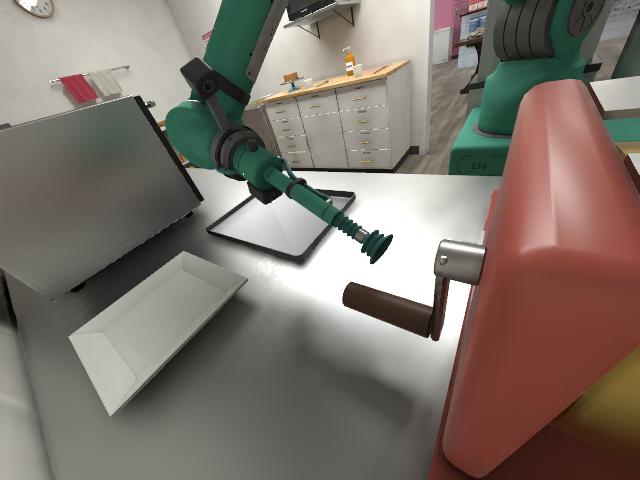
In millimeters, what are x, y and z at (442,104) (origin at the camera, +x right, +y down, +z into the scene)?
(2063, -2282, 3947)

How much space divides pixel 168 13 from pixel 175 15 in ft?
0.315

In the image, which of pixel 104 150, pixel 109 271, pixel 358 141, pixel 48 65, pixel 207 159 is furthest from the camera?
pixel 48 65

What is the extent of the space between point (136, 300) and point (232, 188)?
396 mm

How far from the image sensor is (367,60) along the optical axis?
7.743ft

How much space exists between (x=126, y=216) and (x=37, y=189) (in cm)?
11.9

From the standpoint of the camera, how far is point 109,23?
2.807m

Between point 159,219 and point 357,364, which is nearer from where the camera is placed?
point 357,364

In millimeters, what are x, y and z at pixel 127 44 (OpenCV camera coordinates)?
(-2438, -2476, 2968)

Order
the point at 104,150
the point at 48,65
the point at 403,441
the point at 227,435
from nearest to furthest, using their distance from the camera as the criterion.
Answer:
1. the point at 403,441
2. the point at 227,435
3. the point at 104,150
4. the point at 48,65

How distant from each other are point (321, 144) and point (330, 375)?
2640mm

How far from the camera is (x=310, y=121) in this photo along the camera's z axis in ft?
8.121

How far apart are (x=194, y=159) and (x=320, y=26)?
291.3 cm

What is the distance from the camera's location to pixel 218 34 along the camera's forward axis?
0.900ft

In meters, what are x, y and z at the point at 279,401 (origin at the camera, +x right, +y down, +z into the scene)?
(-0.037, 0.147, 0.213)

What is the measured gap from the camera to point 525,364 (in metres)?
0.055

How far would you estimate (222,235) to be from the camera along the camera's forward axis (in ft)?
1.477

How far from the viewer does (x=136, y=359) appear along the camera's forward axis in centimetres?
27.5

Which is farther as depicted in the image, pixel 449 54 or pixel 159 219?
pixel 449 54

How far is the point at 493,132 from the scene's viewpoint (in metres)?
0.502

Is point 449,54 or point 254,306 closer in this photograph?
point 254,306

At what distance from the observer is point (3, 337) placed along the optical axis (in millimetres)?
349

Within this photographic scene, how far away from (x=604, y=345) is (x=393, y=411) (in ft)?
0.616
